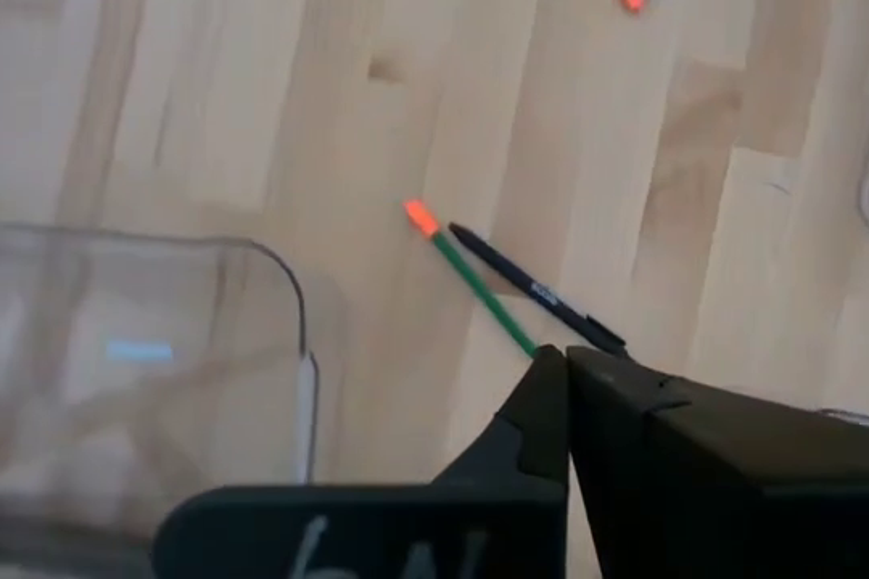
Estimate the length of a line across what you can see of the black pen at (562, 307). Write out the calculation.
Real size ≈ 13.7 cm
Edge pixels: (450, 224), (627, 356)
Apparent size = √((627 - 450)² + (356 - 224)²) = 221 px
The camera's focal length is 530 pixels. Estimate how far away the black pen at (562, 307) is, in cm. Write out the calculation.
Depth = focal length × real size / apparent size = 530 × 13.7 / 221 = 32.9 cm
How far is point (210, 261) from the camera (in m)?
0.320
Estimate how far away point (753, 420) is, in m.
0.063
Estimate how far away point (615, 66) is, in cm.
33.7
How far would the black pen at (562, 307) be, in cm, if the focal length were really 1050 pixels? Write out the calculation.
Depth = focal length × real size / apparent size = 1050 × 13.7 / 221 = 65.1 cm
